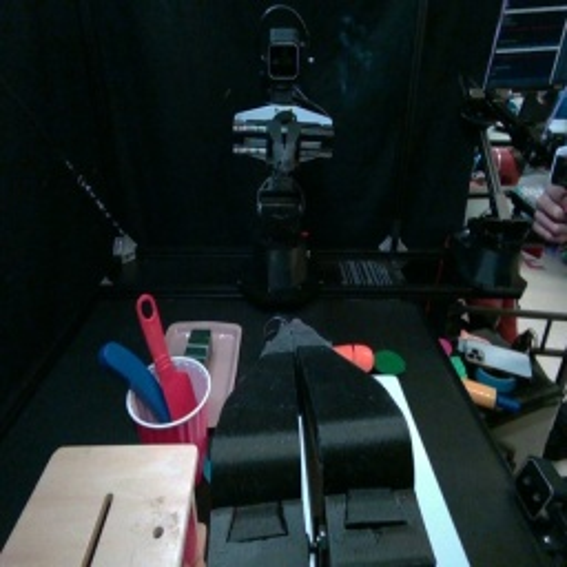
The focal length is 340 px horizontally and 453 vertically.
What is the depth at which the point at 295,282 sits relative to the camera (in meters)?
0.738

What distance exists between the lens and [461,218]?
2.956 feet
